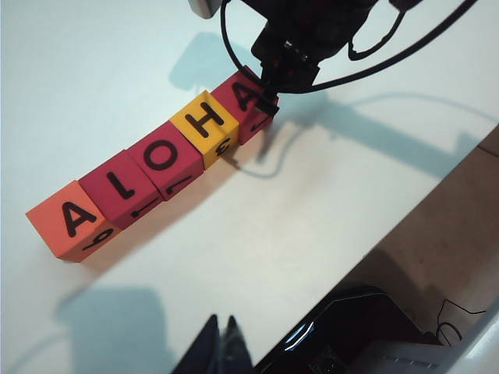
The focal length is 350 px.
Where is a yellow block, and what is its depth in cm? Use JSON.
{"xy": [205, 122], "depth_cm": 33.0}
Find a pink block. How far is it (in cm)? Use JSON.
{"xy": [165, 155], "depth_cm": 31.8}
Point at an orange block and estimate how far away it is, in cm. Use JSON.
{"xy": [68, 221], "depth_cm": 30.4}
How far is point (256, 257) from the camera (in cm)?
36.8
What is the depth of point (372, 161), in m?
0.408
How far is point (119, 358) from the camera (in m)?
0.332
